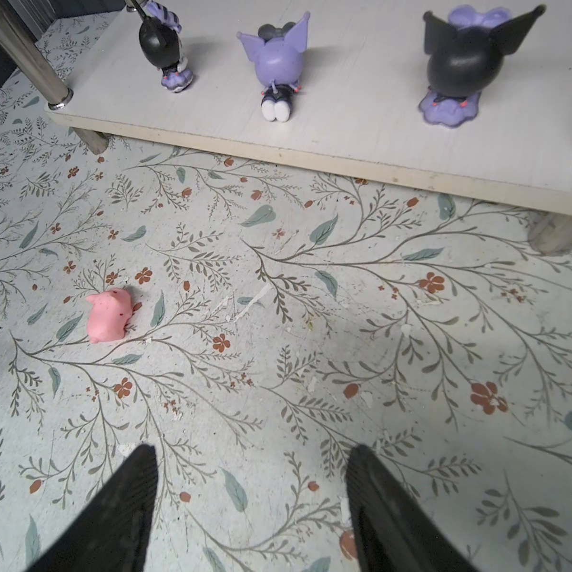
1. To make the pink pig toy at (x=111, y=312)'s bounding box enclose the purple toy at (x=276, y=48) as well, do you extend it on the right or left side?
right
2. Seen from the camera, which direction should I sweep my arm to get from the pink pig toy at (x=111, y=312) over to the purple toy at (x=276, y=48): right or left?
right
